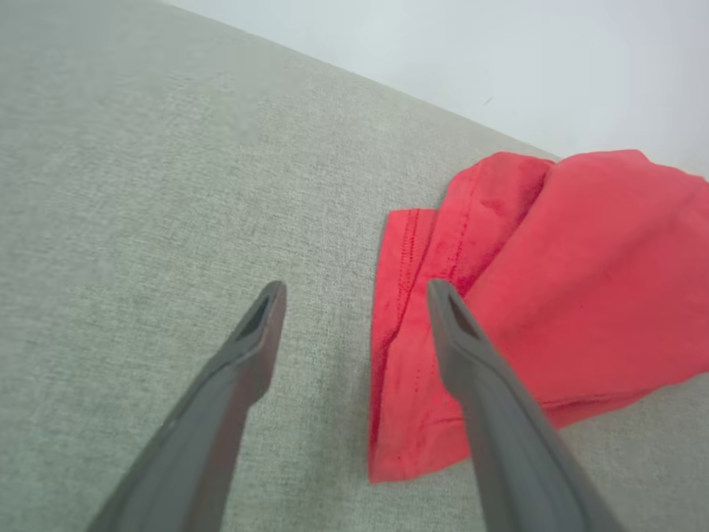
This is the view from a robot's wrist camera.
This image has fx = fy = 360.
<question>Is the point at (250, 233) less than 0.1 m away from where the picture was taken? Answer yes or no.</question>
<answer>no</answer>
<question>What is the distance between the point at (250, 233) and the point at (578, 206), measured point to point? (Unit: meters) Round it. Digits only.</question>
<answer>0.18</answer>
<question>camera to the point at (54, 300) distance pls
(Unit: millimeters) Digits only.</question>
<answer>127</answer>
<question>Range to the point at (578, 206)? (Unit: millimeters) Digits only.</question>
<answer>202</answer>
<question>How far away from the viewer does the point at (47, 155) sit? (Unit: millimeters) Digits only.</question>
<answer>163</answer>
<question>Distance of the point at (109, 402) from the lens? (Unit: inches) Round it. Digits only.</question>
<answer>5</answer>
